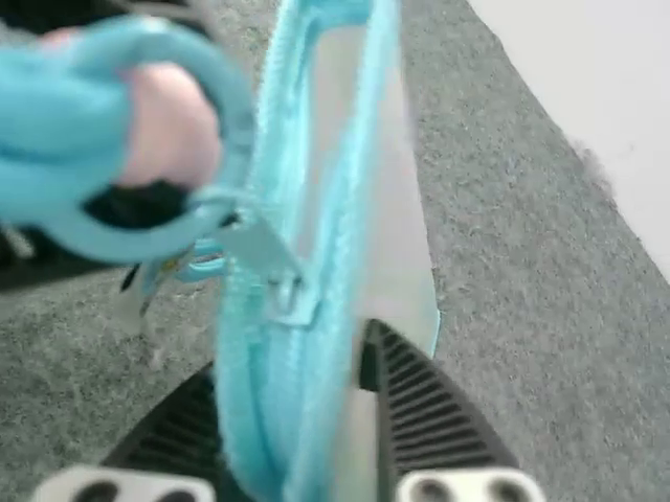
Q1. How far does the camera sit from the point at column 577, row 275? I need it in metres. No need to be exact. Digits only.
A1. 0.36

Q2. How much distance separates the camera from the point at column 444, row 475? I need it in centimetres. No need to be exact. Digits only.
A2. 8

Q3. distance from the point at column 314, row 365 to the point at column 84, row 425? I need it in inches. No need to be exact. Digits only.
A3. 6

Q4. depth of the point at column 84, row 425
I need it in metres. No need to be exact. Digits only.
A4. 0.20

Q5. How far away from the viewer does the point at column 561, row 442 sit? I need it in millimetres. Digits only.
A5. 292

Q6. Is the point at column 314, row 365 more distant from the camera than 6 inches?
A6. No.

